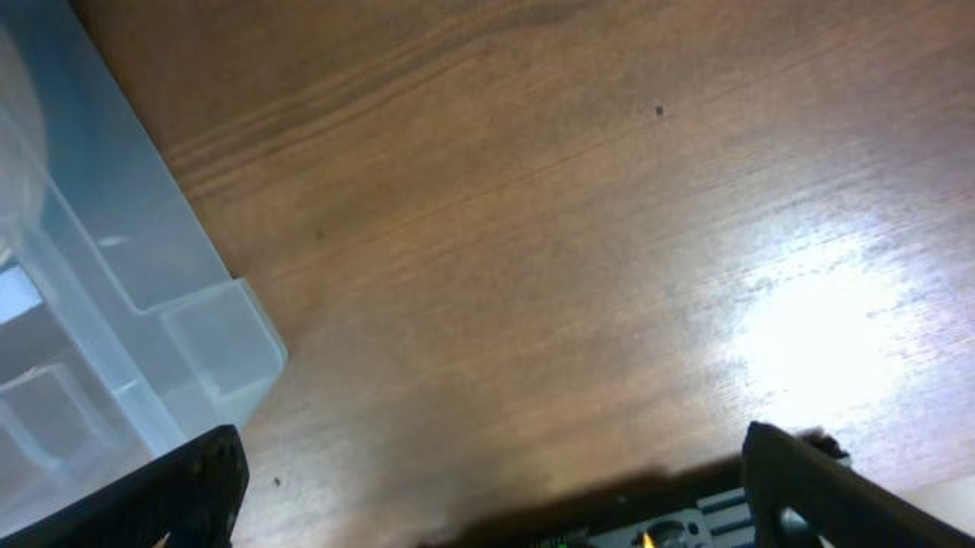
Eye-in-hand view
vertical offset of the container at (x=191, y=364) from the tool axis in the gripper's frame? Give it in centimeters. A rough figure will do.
down by 12 cm
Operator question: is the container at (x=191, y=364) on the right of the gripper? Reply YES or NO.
NO
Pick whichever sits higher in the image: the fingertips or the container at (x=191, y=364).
the container at (x=191, y=364)
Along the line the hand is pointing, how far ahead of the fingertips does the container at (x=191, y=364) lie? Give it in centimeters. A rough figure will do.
21 cm
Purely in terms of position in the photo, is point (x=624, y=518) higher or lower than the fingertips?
lower
